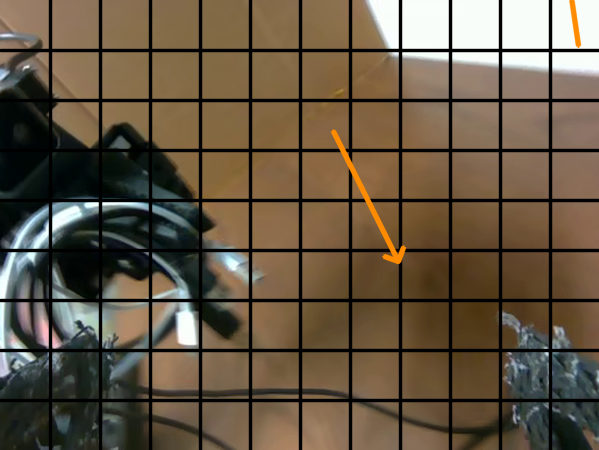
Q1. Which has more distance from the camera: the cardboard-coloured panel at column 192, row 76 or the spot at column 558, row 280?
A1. the cardboard-coloured panel at column 192, row 76

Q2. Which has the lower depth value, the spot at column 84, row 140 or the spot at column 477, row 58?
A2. the spot at column 477, row 58

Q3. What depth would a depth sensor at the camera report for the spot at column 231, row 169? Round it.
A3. 0.93m

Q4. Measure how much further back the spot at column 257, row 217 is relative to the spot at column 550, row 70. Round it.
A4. 0.16m

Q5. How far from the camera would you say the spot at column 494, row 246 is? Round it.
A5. 0.41m

